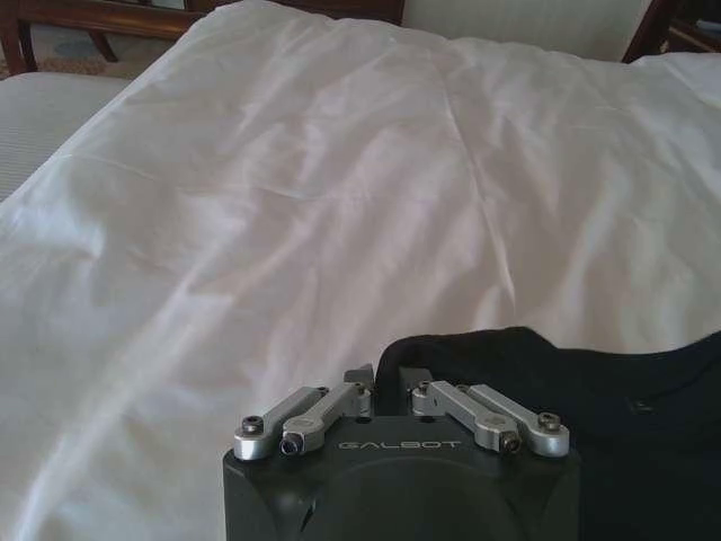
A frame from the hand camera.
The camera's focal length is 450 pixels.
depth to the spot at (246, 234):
43 centimeters.
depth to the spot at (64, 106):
92 centimeters.
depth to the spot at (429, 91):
74 centimeters.
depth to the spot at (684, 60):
109 centimeters.
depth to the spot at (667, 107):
86 centimeters.
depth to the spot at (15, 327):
31 centimeters.
